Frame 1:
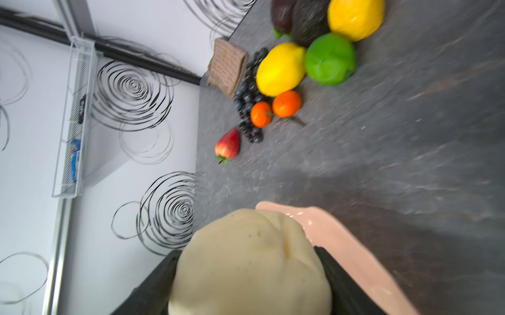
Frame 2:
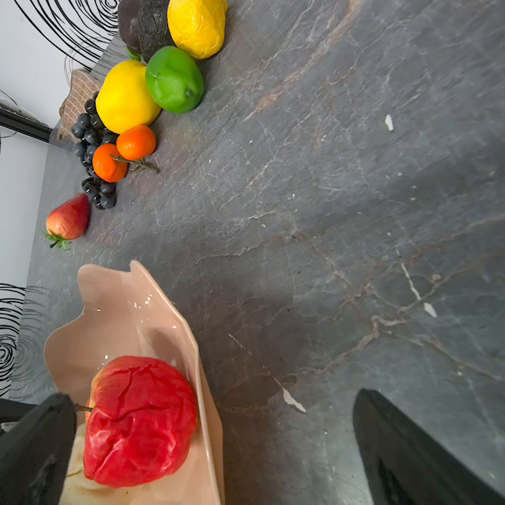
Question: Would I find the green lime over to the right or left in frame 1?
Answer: Right

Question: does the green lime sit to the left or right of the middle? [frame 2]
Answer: Left

